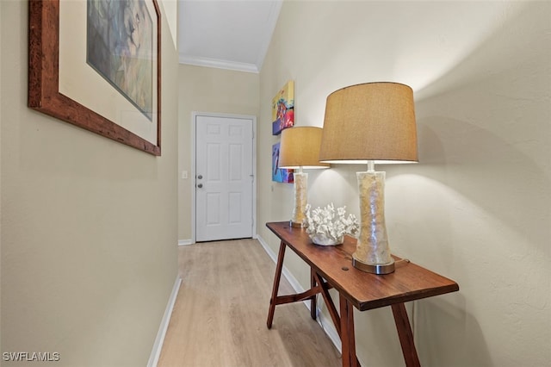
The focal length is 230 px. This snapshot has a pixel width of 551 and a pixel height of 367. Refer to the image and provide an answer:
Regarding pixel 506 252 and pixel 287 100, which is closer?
pixel 506 252

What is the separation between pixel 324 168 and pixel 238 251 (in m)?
2.05

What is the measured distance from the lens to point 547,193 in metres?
0.57

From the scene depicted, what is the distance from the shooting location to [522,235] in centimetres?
62

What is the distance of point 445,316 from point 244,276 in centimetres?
194

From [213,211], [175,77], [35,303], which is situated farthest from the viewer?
[213,211]

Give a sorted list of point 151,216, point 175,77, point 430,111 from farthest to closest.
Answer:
point 175,77 > point 151,216 > point 430,111

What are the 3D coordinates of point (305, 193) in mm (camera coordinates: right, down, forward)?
(203, 68, 1574)

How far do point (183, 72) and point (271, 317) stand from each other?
349 cm

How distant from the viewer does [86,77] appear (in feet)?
2.00

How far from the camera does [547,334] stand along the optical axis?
1.87 ft

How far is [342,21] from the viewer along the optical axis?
4.70 ft

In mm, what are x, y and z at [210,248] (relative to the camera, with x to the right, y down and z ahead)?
(-934, 934, 3316)

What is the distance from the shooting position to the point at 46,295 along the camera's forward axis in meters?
0.50

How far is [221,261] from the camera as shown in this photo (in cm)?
285

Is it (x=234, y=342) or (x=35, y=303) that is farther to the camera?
(x=234, y=342)

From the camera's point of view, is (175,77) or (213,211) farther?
(213,211)

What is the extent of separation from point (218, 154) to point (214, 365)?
280cm

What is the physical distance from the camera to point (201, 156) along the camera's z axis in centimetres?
354

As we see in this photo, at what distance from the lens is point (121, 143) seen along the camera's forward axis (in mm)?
876

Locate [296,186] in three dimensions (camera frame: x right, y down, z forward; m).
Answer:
(0.14, 0.02, 1.58)

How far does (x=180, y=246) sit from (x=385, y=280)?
3216 millimetres

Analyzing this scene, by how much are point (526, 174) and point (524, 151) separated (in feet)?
0.20
